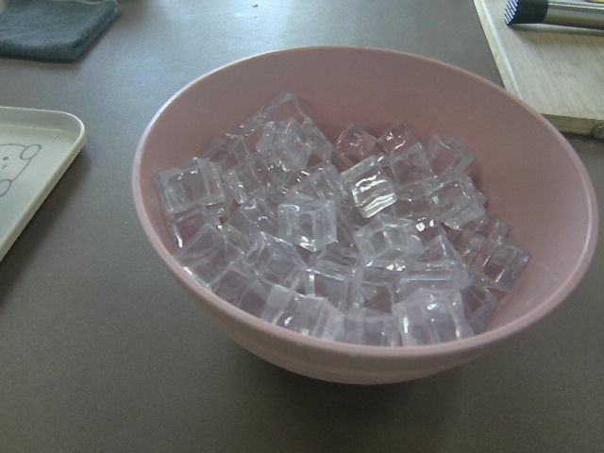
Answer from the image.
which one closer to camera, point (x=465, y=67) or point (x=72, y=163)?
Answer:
Point (x=72, y=163).
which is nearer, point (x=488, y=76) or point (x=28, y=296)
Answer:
I'd say point (x=28, y=296).
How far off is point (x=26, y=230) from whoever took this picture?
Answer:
Maybe 28.8 cm.
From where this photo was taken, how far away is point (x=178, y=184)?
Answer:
It's roughly 20.5 cm from the lens.
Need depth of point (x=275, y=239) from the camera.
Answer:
21.0 cm, roughly.
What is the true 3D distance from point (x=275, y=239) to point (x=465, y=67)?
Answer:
They're about 34.6 cm apart.
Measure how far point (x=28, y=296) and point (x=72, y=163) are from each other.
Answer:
~11.9 cm
